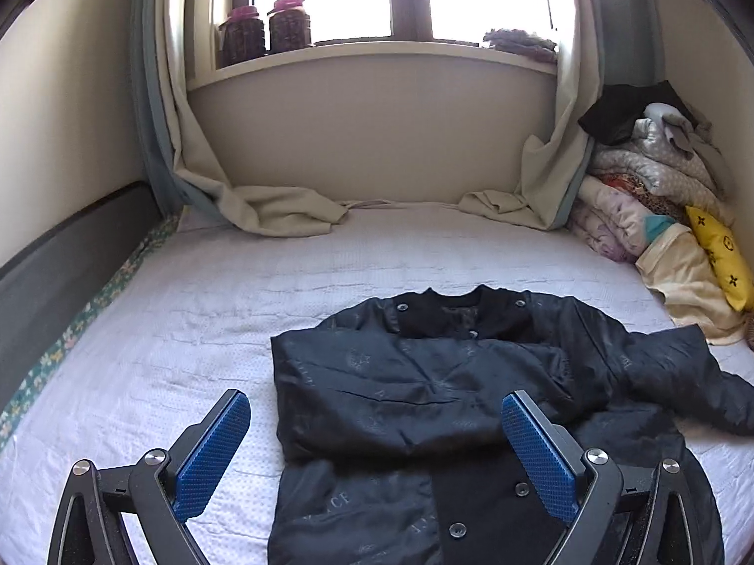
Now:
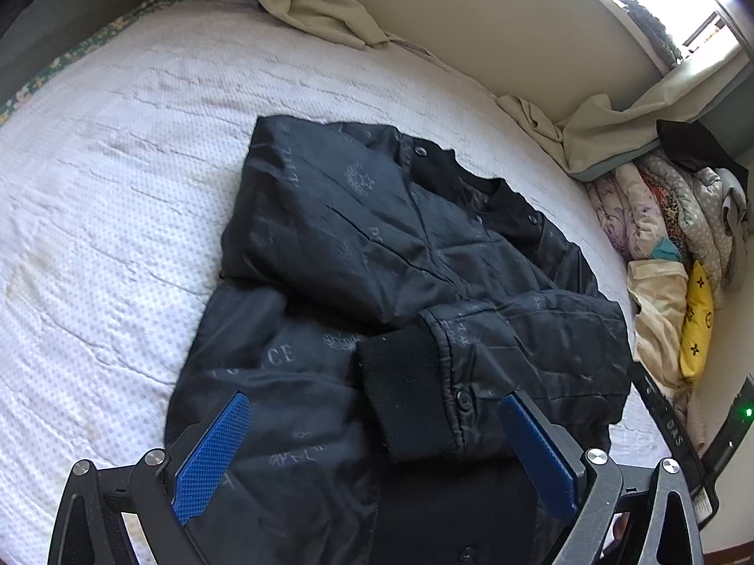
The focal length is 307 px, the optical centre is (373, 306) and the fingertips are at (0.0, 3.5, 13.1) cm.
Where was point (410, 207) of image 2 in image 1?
[403, 362]
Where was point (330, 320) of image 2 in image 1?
[370, 466]
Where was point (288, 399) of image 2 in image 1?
[351, 526]
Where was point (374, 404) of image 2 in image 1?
[421, 511]
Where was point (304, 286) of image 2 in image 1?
[342, 450]
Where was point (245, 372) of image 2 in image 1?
[316, 516]
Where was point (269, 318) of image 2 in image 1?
[325, 478]
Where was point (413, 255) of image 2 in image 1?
[417, 396]
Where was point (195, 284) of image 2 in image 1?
[269, 470]
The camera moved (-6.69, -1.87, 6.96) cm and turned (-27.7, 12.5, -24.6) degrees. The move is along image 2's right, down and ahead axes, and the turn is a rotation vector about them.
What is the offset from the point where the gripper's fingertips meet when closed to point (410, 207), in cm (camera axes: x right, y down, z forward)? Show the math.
Same point in image 1: (403, 362)
Lens distortion: small
Without the rotation = (403, 362) rotated by (27.7, -12.5, 24.6) degrees = (342, 207)
Parallax in x = 342 − 410 = -68 px
Pixels from centre = 342 − 373 = -31 px
Depth = (focal length × move right − pixels from centre × move ahead) / parallax = (307 × (-6.69) − (-31) × 6.96) / (-68) = (-2053.83 − (-215.76)) / (-68) = -1838.07 / (-68) = 27.0 cm
Right of the camera ≈ 3.4 cm
Down from the camera ≈ -9.1 cm
Offset = (right, down, depth) − fingertips = (3.4, -9.1, 27.0) − (0.0, 3.5, 13.1) = (3.4, -12.6, 13.9) cm
Would closing now pinch that exact spot? no
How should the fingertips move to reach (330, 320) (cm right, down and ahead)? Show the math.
Same point in image 1: (370, 466)
Lens distortion: too large to triangulate
Depth by eye ≈ 21.9 cm
Right of the camera = (x − centre x) × depth / focal length = (330 − 373) × 21.9 / 307 = -3.1 cm
Down from the camera = (y − centre y) × depth / focal length = (320 − 306) × 21.9 / 307 = 1.0 cm
Offset = (right, down, depth) − fingertips = (-3.1, 1.0, 21.9) − (0.0, 3.5, 13.1) = (-3.1, -2.5, 8.8) cm
Would closing now pinch that exact spot? no
